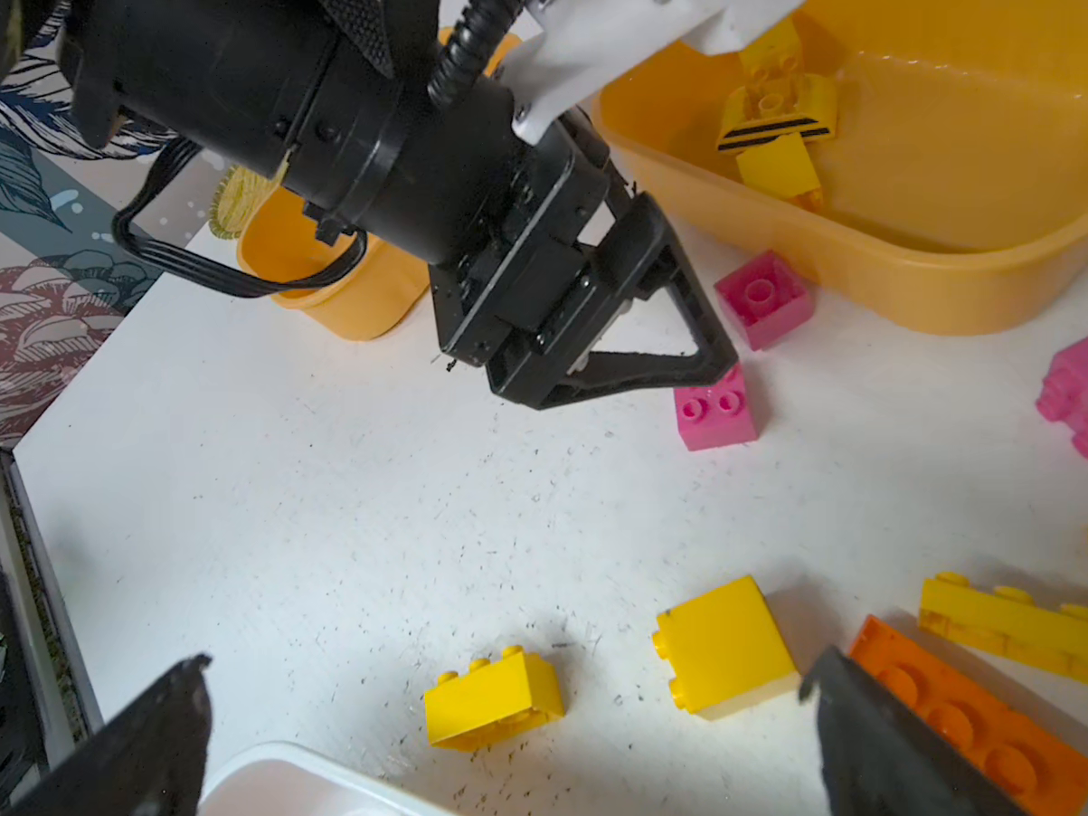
Suppose the small yellow plastic cube brick seen at <719, 640> and the orange plastic brick seen at <1033, 765> trade spots. Would the small yellow plastic cube brick seen at <719, 640> then be the one farther right in the image? Yes.
If you packed items into a bag while scanning the picture left to right, would the small yellow plastic cube brick seen at <719, 640> go in after the orange plastic brick seen at <1033, 765>? No.
